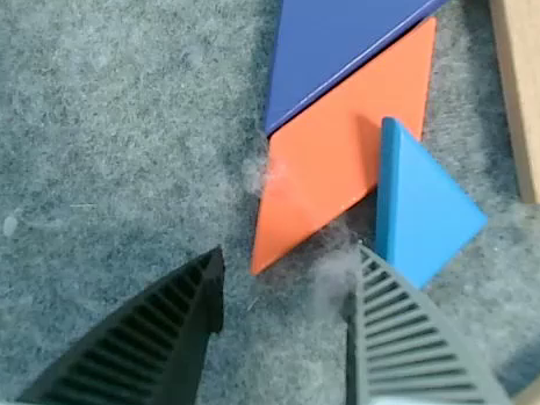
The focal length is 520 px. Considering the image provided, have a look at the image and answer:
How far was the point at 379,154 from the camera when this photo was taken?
4.91 inches

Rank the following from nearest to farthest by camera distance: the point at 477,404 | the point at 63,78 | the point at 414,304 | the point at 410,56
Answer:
1. the point at 477,404
2. the point at 414,304
3. the point at 410,56
4. the point at 63,78

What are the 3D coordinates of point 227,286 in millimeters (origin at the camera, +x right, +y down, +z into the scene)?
(-11, 22, 136)

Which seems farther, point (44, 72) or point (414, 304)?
point (44, 72)

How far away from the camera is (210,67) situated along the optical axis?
0.14 m

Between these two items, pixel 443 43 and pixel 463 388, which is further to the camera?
pixel 443 43

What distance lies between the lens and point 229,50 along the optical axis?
0.14 meters

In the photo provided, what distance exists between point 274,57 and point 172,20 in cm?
3.4

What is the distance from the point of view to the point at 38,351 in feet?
0.46

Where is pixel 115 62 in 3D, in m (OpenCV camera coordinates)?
(-0.043, -0.039, 0.144)

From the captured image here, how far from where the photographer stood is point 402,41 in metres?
0.12

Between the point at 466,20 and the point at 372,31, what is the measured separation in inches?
1.02

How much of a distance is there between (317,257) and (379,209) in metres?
0.02

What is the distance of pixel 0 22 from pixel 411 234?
12.9 centimetres

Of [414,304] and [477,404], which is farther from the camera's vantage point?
[414,304]

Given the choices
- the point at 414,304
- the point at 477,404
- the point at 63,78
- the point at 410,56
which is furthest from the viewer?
the point at 63,78

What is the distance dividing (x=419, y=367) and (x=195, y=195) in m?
0.07

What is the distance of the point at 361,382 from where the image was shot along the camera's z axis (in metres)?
0.08

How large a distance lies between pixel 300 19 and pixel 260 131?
30 millimetres

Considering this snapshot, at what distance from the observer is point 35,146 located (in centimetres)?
14.5

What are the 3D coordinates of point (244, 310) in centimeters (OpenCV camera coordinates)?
(-0.7, 2.8, 13.6)

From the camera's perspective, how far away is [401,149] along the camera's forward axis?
0.11 meters

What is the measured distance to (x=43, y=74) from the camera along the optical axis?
5.75 inches
